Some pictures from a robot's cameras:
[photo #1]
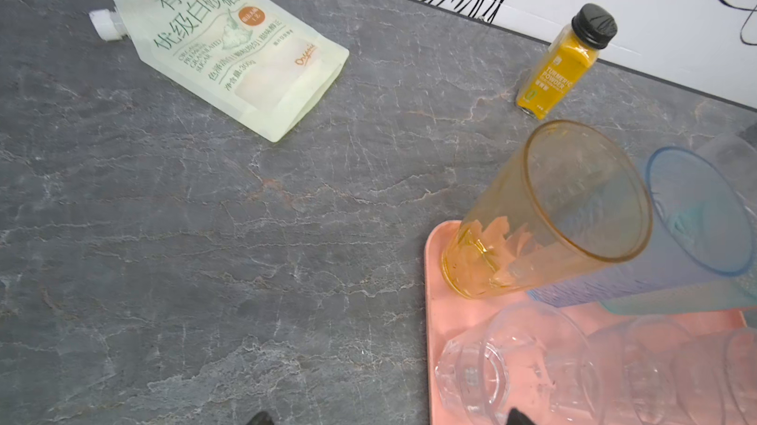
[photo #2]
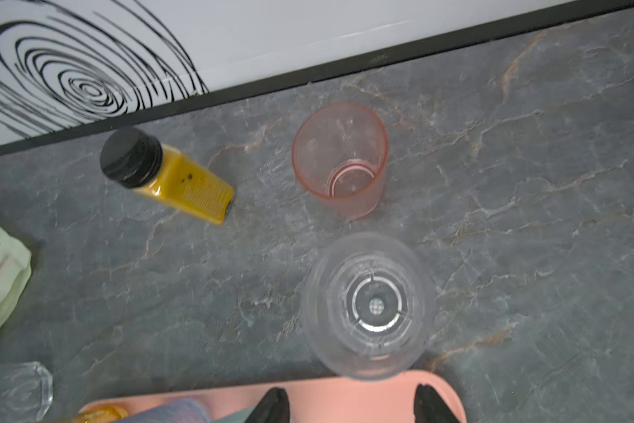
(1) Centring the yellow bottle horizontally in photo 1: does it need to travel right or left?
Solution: left
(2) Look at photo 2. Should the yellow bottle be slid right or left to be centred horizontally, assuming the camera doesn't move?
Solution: right
